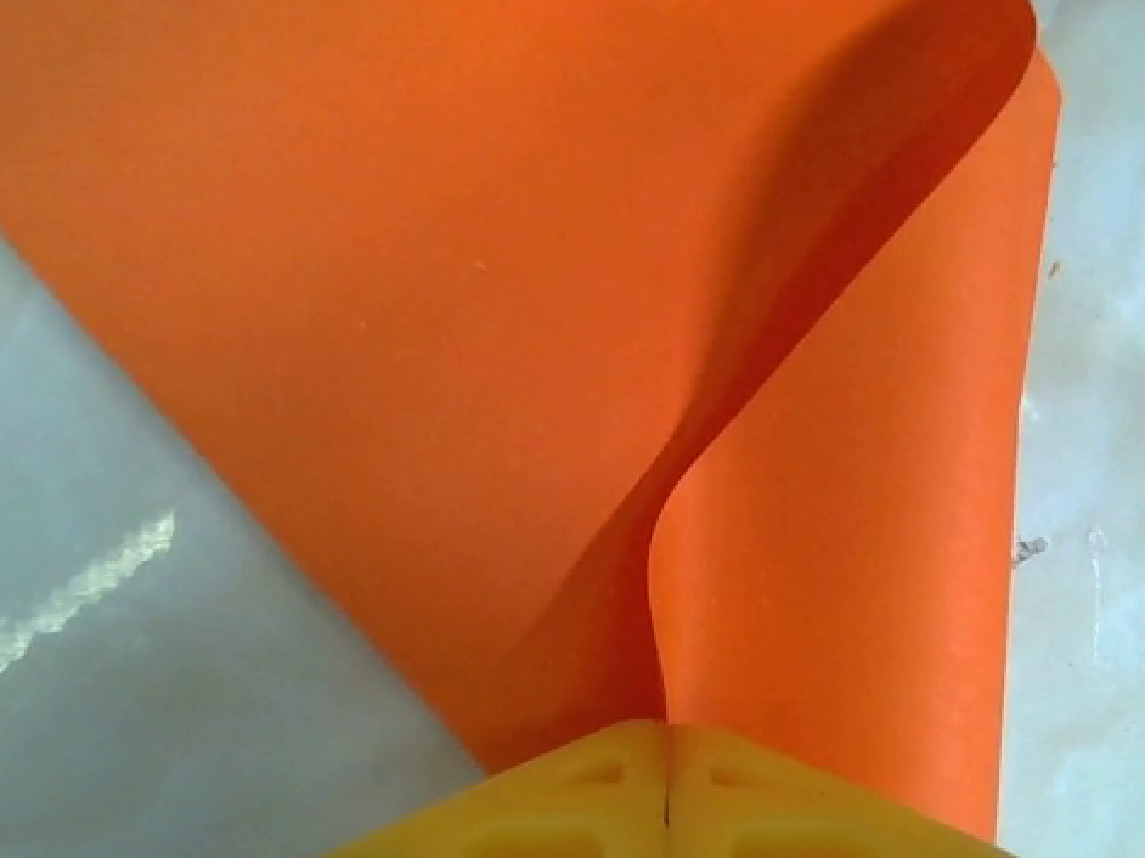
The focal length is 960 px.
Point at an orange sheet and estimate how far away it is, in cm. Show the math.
Position in the image: (584, 305)
Opposite edges: (42, 273), (1023, 358)
Size in the image = sqrt((1023 - 42)^2 + (358 - 273)^2) = 985 px
Physical size: about 9.6 cm
Distance from the camera = focal length * physical size / size in the image = 960 * 9.6 / 985 = 9.4 cm
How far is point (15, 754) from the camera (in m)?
0.082
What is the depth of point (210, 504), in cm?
8.5
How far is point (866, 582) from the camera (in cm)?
10.0
